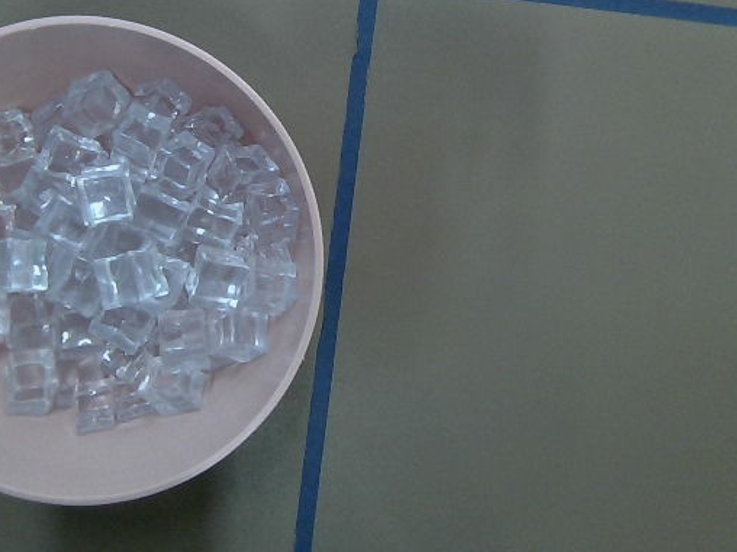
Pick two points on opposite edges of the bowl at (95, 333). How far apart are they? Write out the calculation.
True size ≈ 19.9 cm
Opposite edges: (95, 18), (95, 503)
Size in pixels = 503 - 18 = 485 px
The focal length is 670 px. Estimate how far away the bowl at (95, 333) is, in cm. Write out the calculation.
Distance = focal length * true size / size in pixels = 670 * 19.9 / 485 = 27.5 cm
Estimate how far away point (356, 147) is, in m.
0.37
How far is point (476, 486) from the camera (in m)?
0.37
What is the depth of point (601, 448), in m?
0.38
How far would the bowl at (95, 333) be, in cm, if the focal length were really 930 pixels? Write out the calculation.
Distance = focal length * true size / size in pixels = 930 * 19.9 / 485 = 38.2 cm
